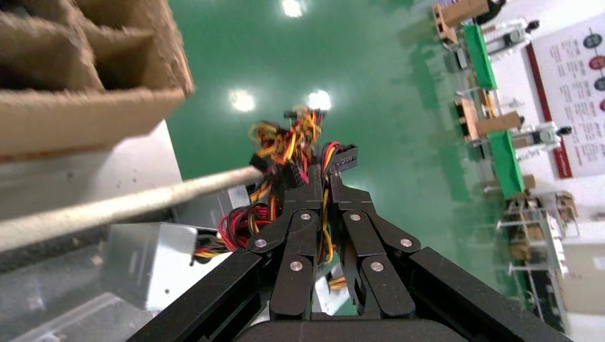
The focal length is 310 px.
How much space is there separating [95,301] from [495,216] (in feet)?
18.88

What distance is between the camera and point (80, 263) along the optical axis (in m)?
0.38

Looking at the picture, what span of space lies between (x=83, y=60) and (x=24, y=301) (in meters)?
0.27

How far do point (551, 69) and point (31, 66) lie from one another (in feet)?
18.64

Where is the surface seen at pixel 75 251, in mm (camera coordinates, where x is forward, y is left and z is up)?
(373, 277, -93)

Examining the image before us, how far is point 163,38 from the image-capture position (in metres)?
0.39

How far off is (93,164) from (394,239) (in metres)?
0.58

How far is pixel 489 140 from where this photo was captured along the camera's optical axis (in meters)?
4.47

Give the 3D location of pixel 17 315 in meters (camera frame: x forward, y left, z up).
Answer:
(0.329, 0.305, -0.150)

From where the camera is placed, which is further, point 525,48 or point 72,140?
point 525,48

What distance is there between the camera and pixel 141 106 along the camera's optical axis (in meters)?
0.37

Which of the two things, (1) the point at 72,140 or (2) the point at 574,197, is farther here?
(2) the point at 574,197

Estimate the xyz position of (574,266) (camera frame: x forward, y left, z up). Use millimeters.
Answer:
(4742, -4157, -1422)

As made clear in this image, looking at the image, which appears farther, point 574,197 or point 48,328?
point 574,197

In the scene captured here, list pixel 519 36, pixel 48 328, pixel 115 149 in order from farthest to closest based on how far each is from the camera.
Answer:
1. pixel 519 36
2. pixel 115 149
3. pixel 48 328

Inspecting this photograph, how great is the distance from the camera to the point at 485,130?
438.9cm

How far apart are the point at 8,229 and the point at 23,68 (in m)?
0.21

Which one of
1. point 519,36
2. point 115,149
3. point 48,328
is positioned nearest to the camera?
point 48,328

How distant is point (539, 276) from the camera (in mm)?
4951

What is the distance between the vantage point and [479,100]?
15.223 feet

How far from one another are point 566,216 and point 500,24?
3019mm

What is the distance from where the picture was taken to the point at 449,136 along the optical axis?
430.1 cm

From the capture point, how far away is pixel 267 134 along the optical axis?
532 mm
